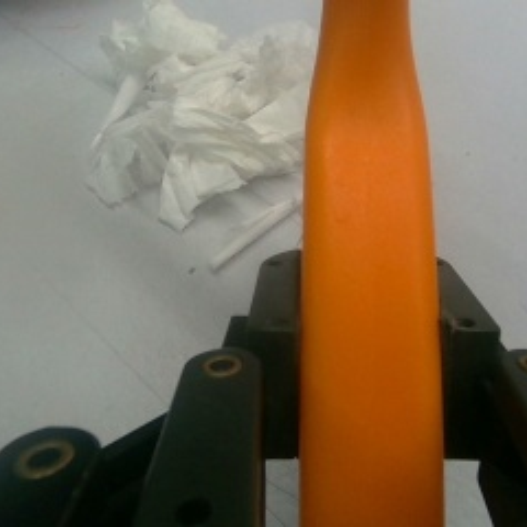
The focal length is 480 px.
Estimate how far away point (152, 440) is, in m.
0.067
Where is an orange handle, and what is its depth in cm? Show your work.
Location: (369, 354)
Endpoints: (304, 263), (435, 263)
Apparent size = 435 - 304 = 131 px
True size ≈ 2.2 cm
Distance = focal length * true size / apparent size = 480 * 2.2 / 131 = 8.1 cm
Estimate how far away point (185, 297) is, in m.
0.199
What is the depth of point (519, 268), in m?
0.200
